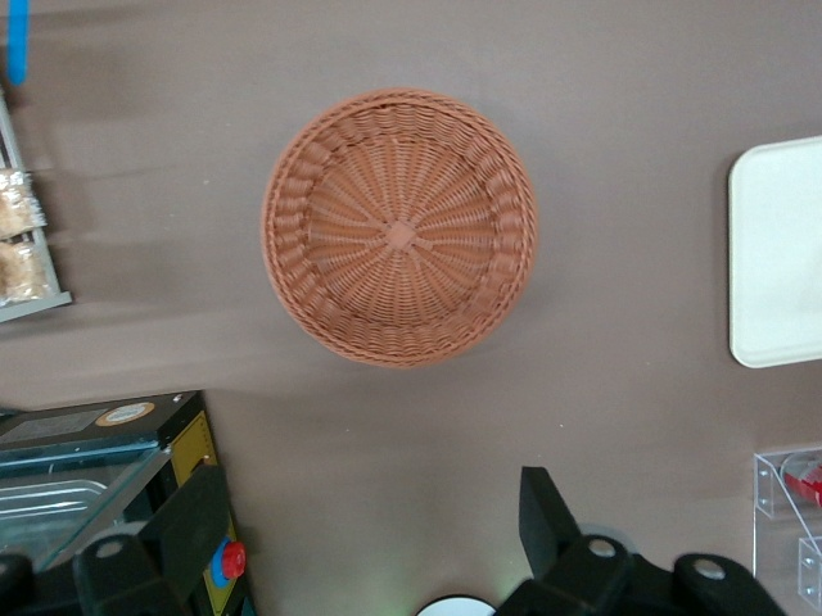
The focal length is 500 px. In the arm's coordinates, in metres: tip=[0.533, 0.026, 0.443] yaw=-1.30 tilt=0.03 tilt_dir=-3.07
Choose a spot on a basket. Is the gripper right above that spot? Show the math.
Basket: pixel (402, 231)
Spot straight below the gripper: (404, 287)
Gap right in the picture: about 0.000 m
Gap up in the picture: about 0.063 m
Picture right, in the arm's axes = (cos(yaw), sin(yaw)) = (cos(-1.30), sin(-1.30)) = (0.267, -0.964)
Picture up, in the arm's axes = (-sin(yaw), cos(yaw)) = (0.964, 0.267)
Move = gap right * picture right + gap up * picture up = 0.000 * (0.267, -0.964) + 0.063 * (0.964, 0.267) = (0.061, 0.017) m
New position = tip + move = (0.533, 0.026) + (0.061, 0.017) = (0.594, 0.043) m
Distance to move = sqrt(0.061^2 + 0.017^2) = 0.063 m
Lined up (within 0.02 m)? 0.063 >= 0.02, so no
